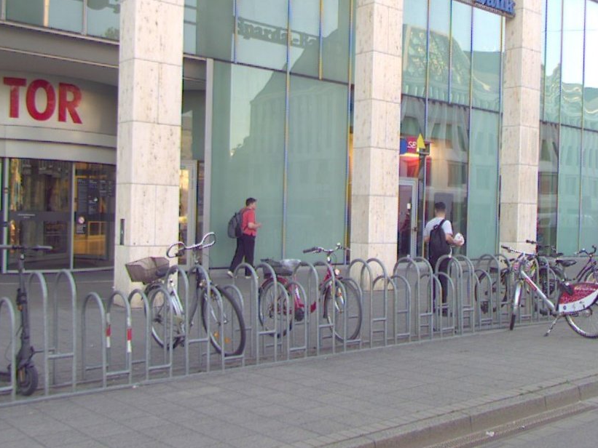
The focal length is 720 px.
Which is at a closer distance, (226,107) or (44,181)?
(226,107)

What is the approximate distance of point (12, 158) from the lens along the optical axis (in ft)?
50.8

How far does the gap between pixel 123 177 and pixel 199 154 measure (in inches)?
237

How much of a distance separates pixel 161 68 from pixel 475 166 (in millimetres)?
12752

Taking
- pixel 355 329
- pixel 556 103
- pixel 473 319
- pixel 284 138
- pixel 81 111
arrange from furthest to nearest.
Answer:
pixel 556 103
pixel 284 138
pixel 81 111
pixel 473 319
pixel 355 329

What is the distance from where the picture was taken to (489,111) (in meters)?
21.9

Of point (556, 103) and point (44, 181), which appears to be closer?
point (44, 181)

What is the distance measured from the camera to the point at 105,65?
14.7 metres

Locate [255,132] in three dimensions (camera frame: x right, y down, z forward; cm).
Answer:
(-101, -200, 1639)

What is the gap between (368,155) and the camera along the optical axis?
1417cm

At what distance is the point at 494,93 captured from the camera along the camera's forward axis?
22056 mm

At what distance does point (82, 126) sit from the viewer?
15840 mm

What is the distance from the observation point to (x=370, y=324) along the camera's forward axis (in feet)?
32.2

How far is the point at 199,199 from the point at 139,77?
6228 mm

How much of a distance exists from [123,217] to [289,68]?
719 cm

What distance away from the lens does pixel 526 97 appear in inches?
685

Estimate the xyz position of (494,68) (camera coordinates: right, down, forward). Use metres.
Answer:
(5.94, -4.58, 22.03)

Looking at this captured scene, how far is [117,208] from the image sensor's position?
11.1 meters

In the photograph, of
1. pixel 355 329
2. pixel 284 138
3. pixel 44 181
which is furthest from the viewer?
pixel 44 181

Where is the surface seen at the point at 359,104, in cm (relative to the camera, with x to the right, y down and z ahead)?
(120, -229, 1433)

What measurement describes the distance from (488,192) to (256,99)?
8970mm

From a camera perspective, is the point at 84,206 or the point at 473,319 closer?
the point at 473,319

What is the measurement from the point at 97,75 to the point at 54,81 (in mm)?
909
